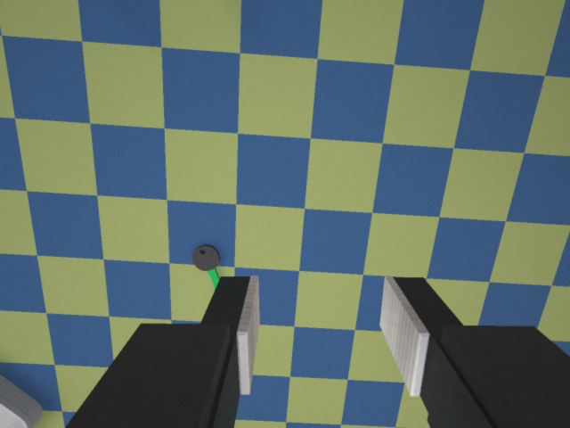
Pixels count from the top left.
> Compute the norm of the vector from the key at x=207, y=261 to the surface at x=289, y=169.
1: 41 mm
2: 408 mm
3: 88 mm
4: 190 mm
3
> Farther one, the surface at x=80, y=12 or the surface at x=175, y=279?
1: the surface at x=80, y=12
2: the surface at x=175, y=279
2
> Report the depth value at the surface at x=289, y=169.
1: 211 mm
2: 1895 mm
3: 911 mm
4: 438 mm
1
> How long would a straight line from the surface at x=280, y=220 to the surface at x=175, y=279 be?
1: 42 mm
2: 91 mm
2
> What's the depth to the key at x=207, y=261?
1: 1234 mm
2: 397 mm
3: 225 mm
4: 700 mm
3
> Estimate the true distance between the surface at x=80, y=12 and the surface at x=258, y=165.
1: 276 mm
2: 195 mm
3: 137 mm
3
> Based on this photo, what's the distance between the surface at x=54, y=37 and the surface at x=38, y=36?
9 mm.
